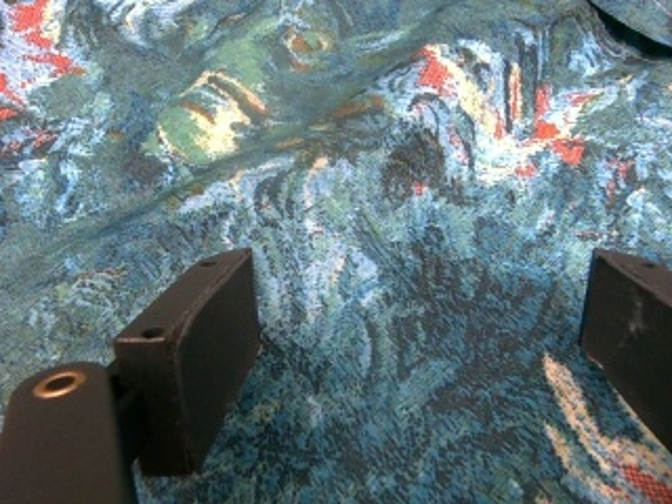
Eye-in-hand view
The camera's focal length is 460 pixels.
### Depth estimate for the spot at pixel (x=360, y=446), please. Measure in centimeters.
9.4

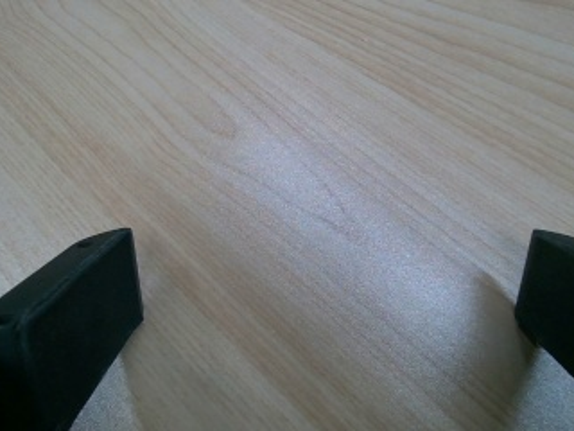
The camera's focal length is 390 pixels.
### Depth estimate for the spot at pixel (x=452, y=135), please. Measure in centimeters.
11.9

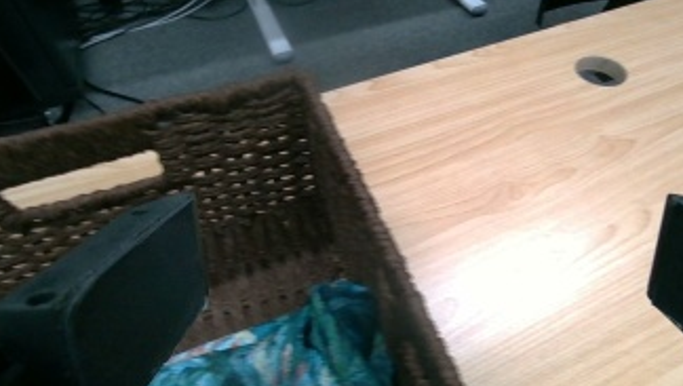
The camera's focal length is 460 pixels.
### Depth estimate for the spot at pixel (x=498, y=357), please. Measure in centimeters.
26.9

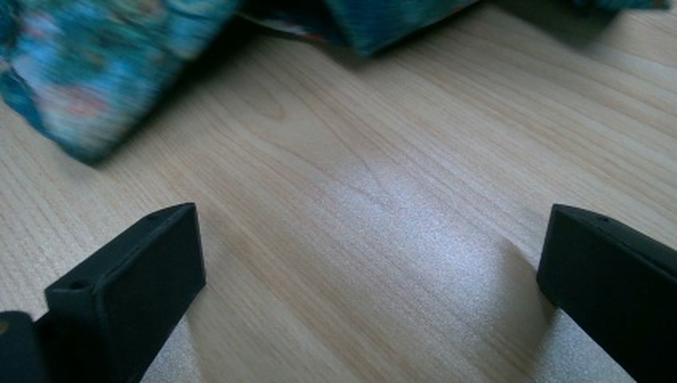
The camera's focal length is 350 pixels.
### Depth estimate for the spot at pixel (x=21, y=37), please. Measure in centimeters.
11.2

